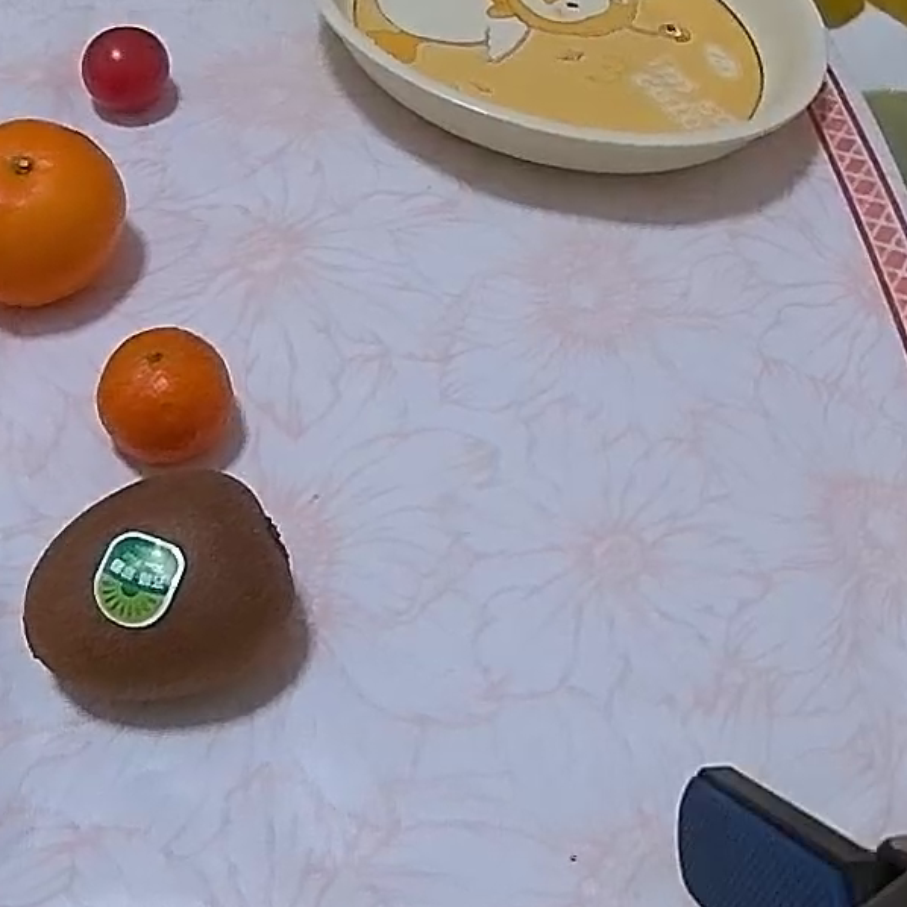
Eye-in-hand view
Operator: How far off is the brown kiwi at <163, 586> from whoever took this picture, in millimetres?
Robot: 248 mm
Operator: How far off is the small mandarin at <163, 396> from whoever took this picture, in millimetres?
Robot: 292 mm
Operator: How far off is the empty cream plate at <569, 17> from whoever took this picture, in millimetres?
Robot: 416 mm
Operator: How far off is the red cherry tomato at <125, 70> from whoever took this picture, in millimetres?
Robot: 370 mm
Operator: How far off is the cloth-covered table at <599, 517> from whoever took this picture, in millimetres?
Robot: 305 mm
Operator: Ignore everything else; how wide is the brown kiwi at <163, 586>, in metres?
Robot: 0.063 m
